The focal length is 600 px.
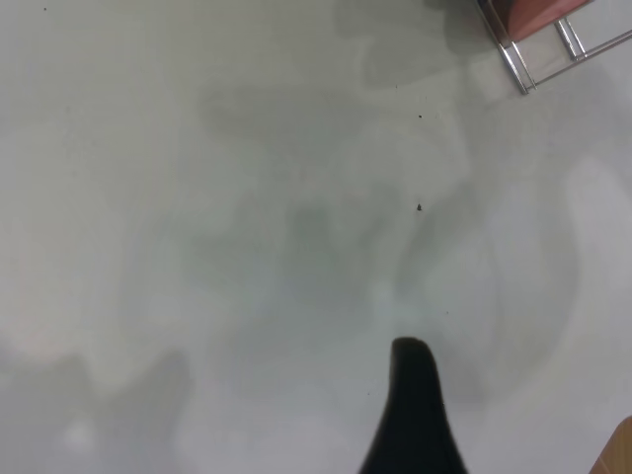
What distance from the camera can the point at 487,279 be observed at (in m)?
0.42

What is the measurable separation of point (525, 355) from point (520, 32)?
0.23 m

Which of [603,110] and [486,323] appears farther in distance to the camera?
[603,110]

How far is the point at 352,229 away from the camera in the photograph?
14.37 inches

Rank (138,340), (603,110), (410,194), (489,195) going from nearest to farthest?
(138,340) → (410,194) → (489,195) → (603,110)

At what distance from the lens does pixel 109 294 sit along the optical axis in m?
0.29

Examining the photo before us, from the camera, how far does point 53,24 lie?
297 millimetres

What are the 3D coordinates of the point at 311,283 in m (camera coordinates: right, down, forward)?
(-0.006, 0.023, 0.343)

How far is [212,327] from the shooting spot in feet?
1.01

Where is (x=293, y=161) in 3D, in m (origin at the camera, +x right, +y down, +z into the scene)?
(-0.017, -0.049, 0.353)

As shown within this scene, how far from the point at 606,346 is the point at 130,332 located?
36.6 cm

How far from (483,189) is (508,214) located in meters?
0.03

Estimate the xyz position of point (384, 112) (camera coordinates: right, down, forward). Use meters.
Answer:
(0.041, -0.087, 0.398)

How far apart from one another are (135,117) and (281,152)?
0.08 m

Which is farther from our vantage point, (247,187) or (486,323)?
(486,323)

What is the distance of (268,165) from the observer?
13.54 inches

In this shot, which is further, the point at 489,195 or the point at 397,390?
the point at 489,195

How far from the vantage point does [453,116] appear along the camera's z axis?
16.95 inches

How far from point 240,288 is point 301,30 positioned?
6.64 inches

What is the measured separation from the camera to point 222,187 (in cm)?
32.7

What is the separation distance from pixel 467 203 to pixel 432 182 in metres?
0.03

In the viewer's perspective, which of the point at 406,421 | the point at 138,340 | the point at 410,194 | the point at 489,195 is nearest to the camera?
the point at 406,421

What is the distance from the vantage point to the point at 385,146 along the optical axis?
39.2cm
